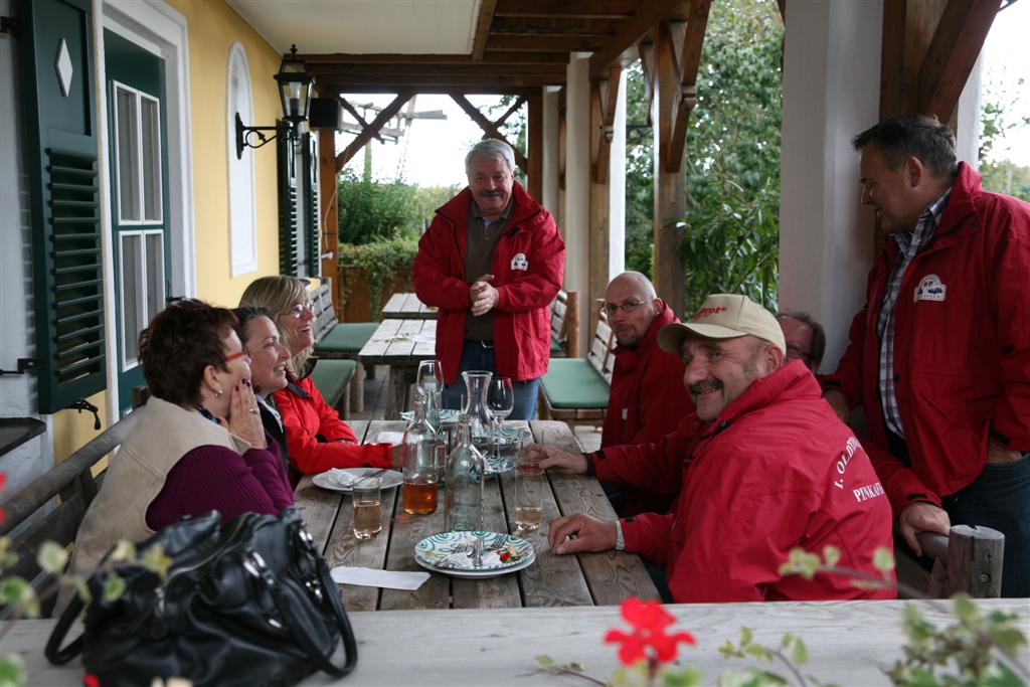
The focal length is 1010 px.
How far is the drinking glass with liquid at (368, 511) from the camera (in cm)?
217.2
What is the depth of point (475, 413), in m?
2.703
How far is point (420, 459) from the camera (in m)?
2.418
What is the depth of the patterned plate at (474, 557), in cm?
200.4
